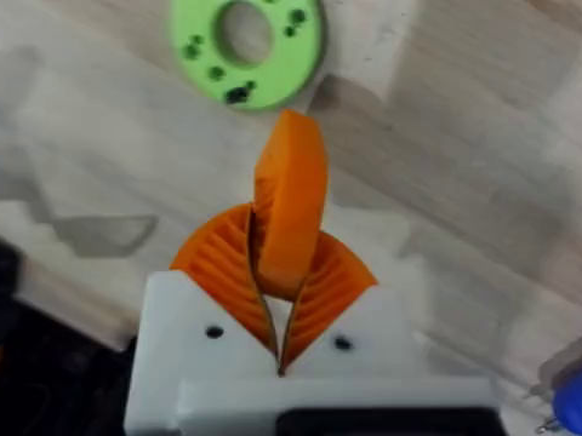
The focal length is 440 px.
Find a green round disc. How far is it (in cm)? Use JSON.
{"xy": [252, 86], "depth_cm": 27.5}
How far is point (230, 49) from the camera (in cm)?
27.7
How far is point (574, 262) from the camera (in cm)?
30.0
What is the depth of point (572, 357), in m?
0.333
